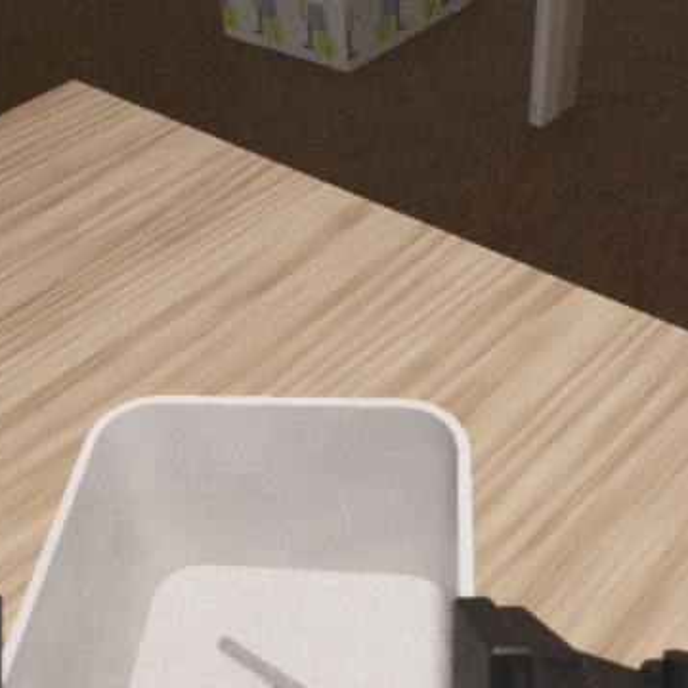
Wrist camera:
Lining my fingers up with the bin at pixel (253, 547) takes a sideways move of 7mm right.
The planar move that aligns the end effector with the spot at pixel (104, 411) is 47mm left and 11mm up.
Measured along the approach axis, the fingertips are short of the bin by 128mm.
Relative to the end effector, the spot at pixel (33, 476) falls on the left.
